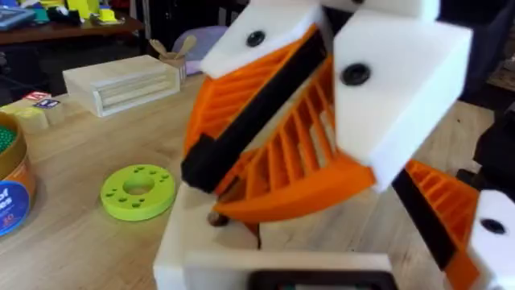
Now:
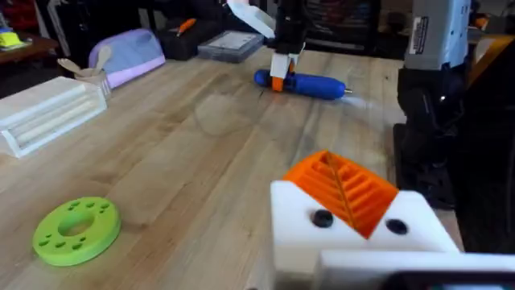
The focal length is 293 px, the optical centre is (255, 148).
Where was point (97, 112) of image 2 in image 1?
[171, 92]
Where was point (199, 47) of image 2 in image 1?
hidden
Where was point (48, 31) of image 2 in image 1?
[137, 14]
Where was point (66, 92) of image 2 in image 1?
[150, 69]
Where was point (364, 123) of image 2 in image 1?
[426, 161]
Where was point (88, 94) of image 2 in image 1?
[167, 75]
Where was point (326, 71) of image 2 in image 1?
hidden
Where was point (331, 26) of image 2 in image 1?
hidden
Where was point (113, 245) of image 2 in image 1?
[165, 213]
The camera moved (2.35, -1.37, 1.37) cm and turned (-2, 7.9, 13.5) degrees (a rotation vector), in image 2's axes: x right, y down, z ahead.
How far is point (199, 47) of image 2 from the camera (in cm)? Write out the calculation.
Same point in image 1: hidden, so can't triangulate
Depth ≈ 85.7 cm
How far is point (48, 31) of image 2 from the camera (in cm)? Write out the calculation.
Same point in image 1: (137, 14)
Lens distortion: small
Without the rotation = (137, 14) rotated by (2, -7.9, -13.5) degrees = (52, 30)
Shift in x = 52 - 48 = 4 px, too small to triangulate
Depth ≈ 231.7 cm
